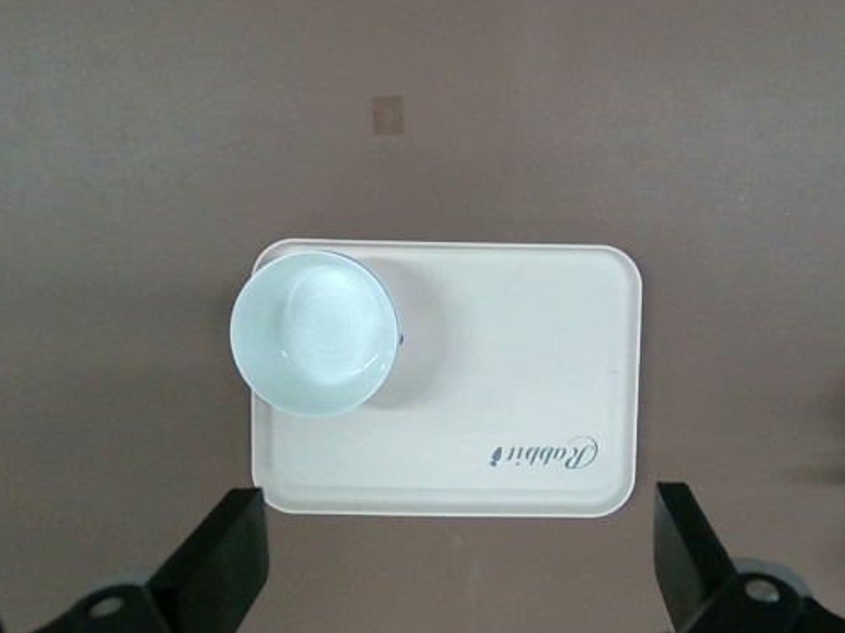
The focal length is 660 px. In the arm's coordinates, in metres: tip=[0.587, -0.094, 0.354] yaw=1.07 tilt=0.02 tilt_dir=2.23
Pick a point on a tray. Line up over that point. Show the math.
Tray: pixel (505, 410)
Spot straight below the gripper: (489, 295)
Offset right in the image ≈ 0.011 m
Offset up in the image ≈ -0.093 m
Image right, in the arm's axes = (cos(yaw), sin(yaw)) = (cos(1.07), sin(1.07)) = (0.480, 0.877)
Image up, in the arm's axes = (-sin(yaw), cos(yaw)) = (-0.877, 0.480)
Move = offset right × image right + offset up × image up = 0.011 × (0.480, 0.877) + (-0.093) × (-0.877, 0.480) = (0.087, -0.035) m
New position = tip + move = (0.587, -0.094) + (0.087, -0.035) = (0.674, -0.129) m
Length of the move = √(0.087² + (-0.035)²) = 0.094 m
Already lined up (within 0.02 m)? 0.094 ≥ 0.02, so no
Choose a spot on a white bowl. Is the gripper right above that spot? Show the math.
White bowl: pixel (314, 327)
Spot straight below the gripper: (489, 295)
Offset right in the image ≈ -0.135 m
Offset up in the image ≈ -0.019 m
Image right, in the arm's axes = (cos(yaw), sin(yaw)) = (cos(1.07), sin(1.07)) = (0.480, 0.877)
Image up, in the arm's axes = (-sin(yaw), cos(yaw)) = (-0.877, 0.480)
Move = offset right × image right + offset up × image up = -0.135 × (0.480, 0.877) + (-0.019) × (-0.877, 0.480) = (-0.048, -0.128) m
New position = tip + move = (0.587, -0.094) + (-0.048, -0.128) = (0.539, -0.222) m
Length of the move = √((-0.048)² + (-0.128)²) = 0.137 m
Lined up (within 0.02 m)? 0.137 ≥ 0.02, so no
